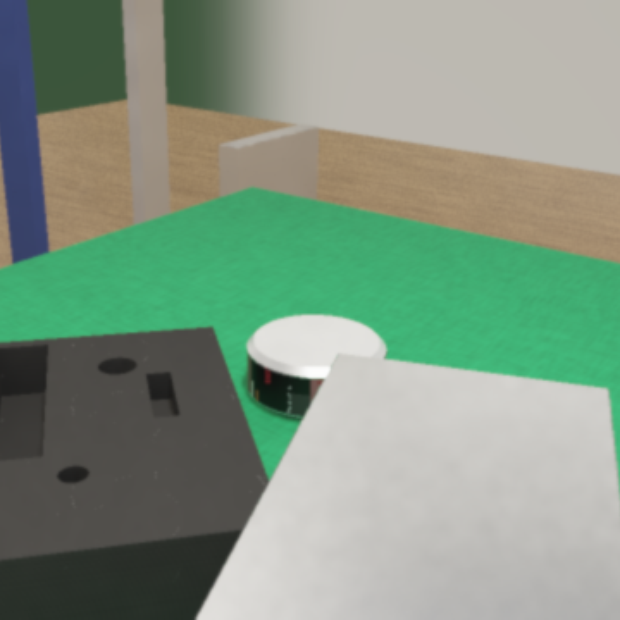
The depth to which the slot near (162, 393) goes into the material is 0.016m.
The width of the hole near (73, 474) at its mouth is 0.013m.
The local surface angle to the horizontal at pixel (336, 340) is 0°.
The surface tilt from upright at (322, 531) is 90°.
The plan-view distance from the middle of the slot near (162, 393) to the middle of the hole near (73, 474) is 0.080m.
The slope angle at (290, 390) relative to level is 90°.
